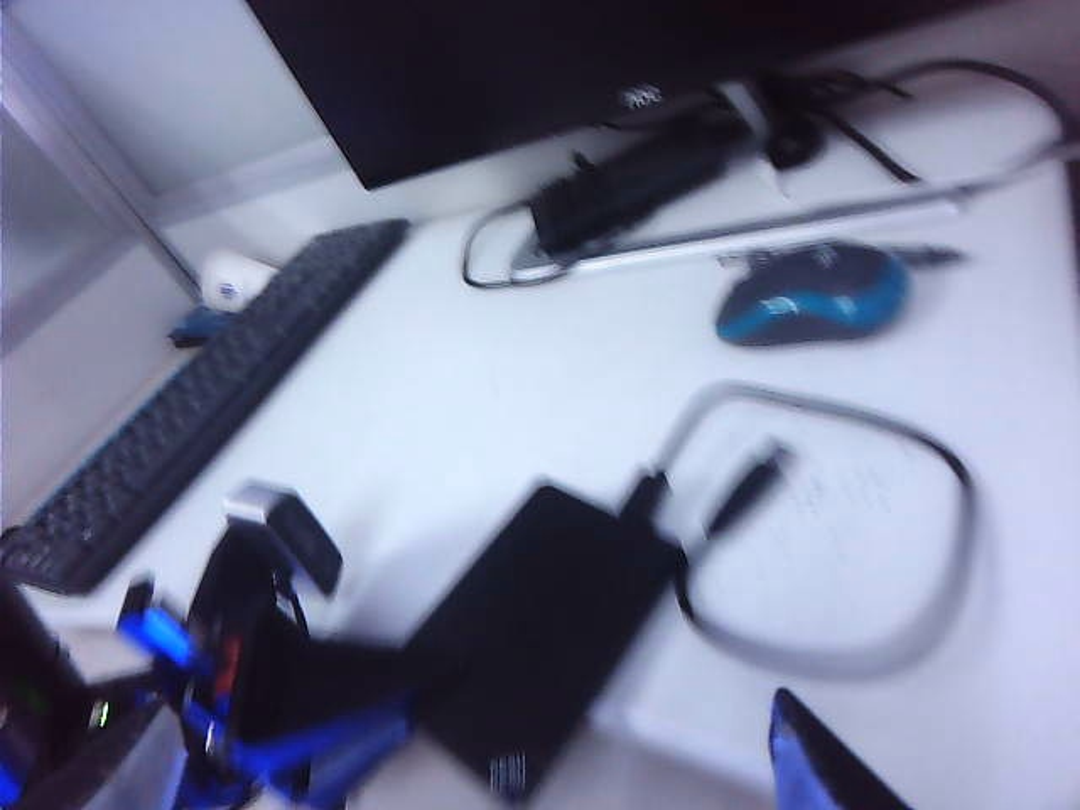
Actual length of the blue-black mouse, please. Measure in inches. About 3.4 inches, I think.
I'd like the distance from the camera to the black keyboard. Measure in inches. About 21.7 inches from the camera.
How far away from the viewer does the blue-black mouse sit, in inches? I'd say 14.4 inches.
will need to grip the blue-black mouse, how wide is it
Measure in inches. It measures about 1.9 inches.
